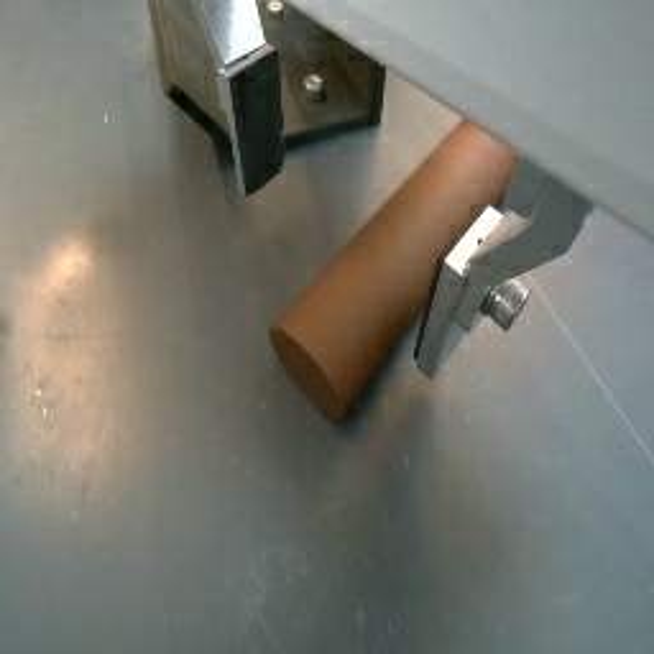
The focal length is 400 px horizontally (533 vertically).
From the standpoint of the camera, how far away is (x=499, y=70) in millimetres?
64

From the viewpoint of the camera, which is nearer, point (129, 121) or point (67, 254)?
point (67, 254)

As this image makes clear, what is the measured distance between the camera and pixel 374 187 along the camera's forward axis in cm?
19.4

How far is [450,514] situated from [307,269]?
0.090 m

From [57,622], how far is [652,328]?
8.65 inches

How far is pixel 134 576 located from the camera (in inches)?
4.60

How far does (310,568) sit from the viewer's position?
0.386 feet

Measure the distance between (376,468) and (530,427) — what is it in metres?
0.055

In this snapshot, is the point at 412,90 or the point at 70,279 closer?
the point at 70,279

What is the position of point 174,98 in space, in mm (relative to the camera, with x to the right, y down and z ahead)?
(-63, -74, 171)

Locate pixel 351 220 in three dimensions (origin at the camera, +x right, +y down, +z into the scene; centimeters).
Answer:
(1.5, -3.7, 18.4)

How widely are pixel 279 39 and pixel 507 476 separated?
0.731 ft

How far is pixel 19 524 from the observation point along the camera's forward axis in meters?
0.123

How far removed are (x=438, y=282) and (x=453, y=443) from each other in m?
0.043

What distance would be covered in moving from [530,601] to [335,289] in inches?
3.57

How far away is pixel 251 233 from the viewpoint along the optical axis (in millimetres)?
180

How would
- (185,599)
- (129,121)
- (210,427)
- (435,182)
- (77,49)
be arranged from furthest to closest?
1. (77,49)
2. (129,121)
3. (435,182)
4. (210,427)
5. (185,599)

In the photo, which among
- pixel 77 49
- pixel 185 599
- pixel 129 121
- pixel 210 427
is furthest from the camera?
pixel 77 49

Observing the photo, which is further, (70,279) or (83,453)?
(70,279)

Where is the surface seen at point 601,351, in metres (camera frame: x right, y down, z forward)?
(0.108, 0.007, 0.151)

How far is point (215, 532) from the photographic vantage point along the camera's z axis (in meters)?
0.122

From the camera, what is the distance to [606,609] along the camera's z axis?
0.112m

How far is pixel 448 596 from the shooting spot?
114mm
